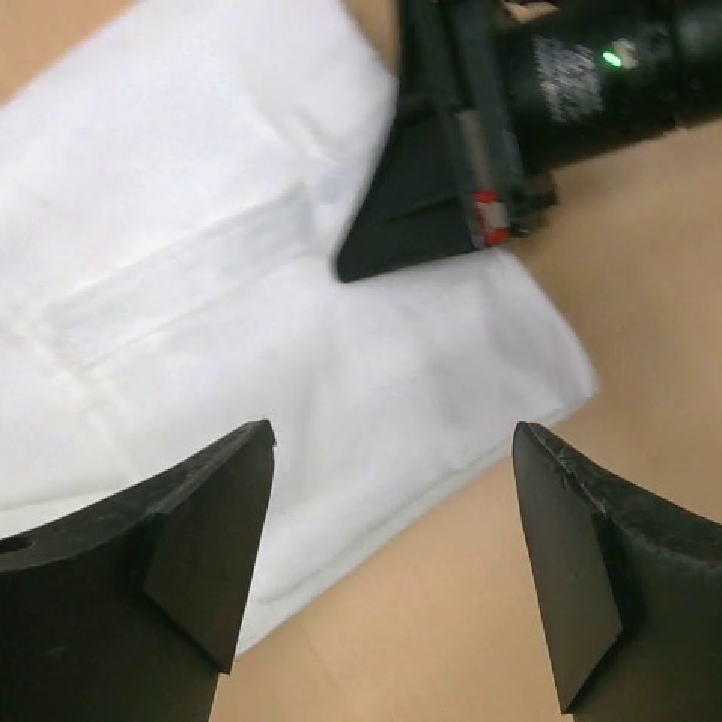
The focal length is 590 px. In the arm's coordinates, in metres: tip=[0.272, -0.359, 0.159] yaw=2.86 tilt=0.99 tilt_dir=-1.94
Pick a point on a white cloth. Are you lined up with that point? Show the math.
White cloth: pixel (137, 221)
Where the gripper would land if lowered straight down: (366, 429)
Error right in the image ≈ -0.106 m
Error up in the image ≈ 0.095 m
Image right, in the arm's axes = (cos(yaw), sin(yaw)) = (cos(2.86), sin(2.86)) = (-0.961, 0.278)
Image up, in the arm's axes = (-sin(yaw), cos(yaw)) = (-0.278, -0.961)
Move = error right * image right + error up * image up = -0.106 * (-0.961, 0.278) + 0.095 * (-0.278, -0.961) = (0.075, -0.121) m
New position = tip + move = (0.272, -0.359) + (0.075, -0.121) = (0.347, -0.480) m
Length of the move = sqrt(0.075^2 + (-0.121)^2) = 0.142 m
Lined up (within 0.02 m)? 0.142 >= 0.02, so no
